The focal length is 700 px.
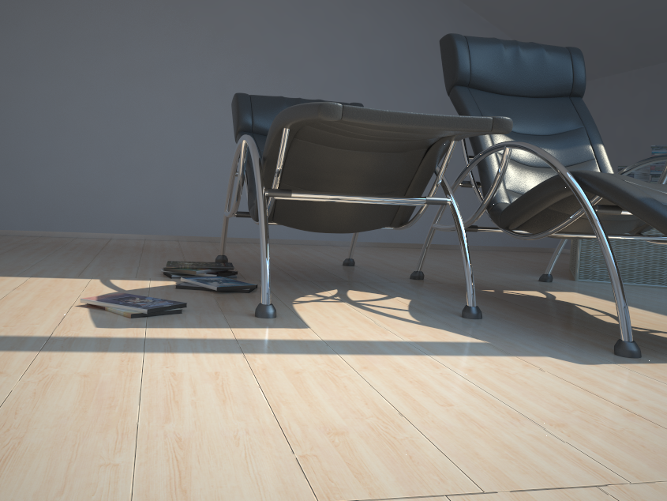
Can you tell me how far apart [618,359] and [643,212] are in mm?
446

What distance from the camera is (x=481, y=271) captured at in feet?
14.0

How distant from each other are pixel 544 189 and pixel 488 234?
3.62 meters

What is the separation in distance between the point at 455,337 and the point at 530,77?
181cm

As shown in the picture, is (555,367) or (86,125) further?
(86,125)

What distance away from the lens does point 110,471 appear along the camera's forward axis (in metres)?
1.04

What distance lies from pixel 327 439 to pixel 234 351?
68 cm

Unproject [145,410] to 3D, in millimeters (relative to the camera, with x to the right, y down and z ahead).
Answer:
(-355, 302, 1331)

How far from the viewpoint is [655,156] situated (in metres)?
3.03

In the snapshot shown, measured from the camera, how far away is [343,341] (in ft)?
6.69

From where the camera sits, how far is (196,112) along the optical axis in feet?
17.8

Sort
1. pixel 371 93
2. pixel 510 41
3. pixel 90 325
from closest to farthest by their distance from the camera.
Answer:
pixel 90 325 → pixel 510 41 → pixel 371 93

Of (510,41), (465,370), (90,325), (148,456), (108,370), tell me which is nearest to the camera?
(148,456)

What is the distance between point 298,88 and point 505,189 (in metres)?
2.96

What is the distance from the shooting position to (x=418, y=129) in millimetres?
2109

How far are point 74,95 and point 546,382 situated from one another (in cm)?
452

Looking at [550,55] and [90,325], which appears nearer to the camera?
[90,325]

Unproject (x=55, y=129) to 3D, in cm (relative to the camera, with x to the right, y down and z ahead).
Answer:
(-206, -89, 519)

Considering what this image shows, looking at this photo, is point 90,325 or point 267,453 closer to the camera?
point 267,453

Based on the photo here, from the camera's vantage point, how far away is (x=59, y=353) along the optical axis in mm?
1733

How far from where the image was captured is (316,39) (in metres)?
5.60

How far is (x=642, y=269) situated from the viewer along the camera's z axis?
3.89 m

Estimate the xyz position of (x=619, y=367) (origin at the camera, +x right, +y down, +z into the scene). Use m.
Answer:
(0.77, 0.31, 1.88)
